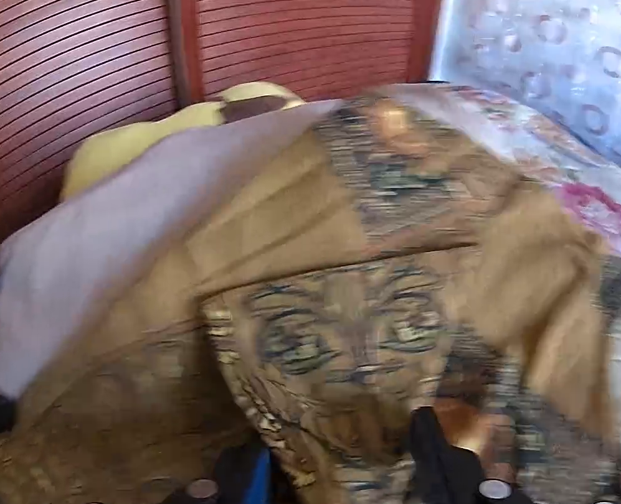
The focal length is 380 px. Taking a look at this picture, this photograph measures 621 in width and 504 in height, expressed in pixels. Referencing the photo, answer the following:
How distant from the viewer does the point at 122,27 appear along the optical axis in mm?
472

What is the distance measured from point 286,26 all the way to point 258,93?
38.7 cm

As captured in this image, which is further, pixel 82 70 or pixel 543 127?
pixel 543 127

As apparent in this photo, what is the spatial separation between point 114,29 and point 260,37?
0.265m

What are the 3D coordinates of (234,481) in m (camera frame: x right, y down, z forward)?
(-0.018, 0.049, 0.072)

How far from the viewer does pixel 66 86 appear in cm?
46.1

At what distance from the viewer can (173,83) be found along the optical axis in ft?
1.939

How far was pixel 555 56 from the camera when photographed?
131.0 centimetres

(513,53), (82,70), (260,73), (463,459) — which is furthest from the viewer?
(513,53)

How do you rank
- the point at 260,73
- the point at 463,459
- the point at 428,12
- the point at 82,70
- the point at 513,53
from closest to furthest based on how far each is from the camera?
1. the point at 463,459
2. the point at 82,70
3. the point at 260,73
4. the point at 428,12
5. the point at 513,53

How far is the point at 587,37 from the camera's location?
1148 millimetres

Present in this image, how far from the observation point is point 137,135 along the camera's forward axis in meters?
0.311

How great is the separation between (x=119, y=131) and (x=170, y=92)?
340mm

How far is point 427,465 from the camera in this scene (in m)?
0.079

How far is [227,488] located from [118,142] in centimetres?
31.6

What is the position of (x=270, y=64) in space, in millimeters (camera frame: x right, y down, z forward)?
(-82, -364, 679)

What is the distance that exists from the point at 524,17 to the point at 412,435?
1.928 metres

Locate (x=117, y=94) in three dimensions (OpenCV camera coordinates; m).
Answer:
(-0.313, -0.266, 0.533)

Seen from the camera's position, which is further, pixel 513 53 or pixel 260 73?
pixel 513 53

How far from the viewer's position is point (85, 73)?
0.473 m

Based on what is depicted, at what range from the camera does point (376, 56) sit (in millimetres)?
850

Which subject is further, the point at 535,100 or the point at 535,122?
the point at 535,100

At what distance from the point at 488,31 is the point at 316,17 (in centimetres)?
130.5
